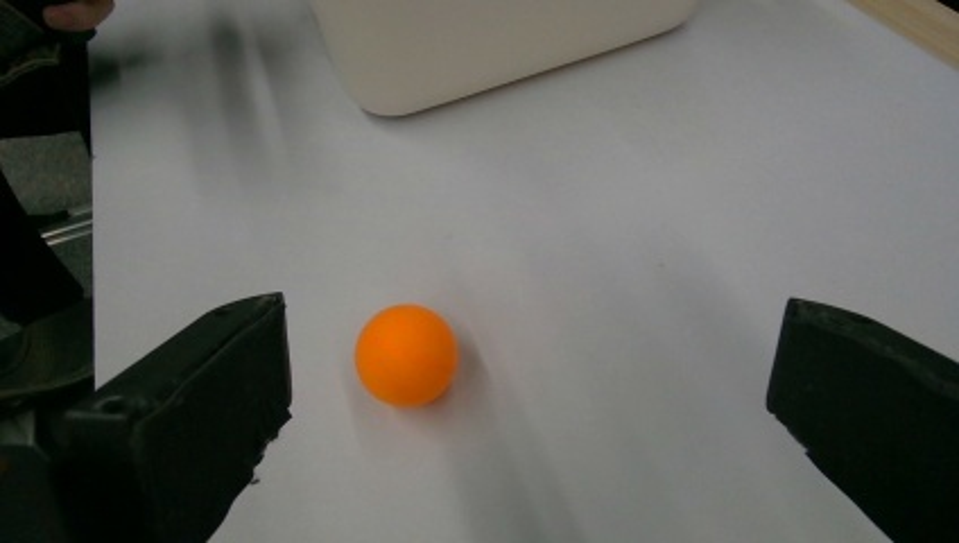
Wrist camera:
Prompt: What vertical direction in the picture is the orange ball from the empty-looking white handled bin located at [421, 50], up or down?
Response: down

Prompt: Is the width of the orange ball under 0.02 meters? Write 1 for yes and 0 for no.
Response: 0

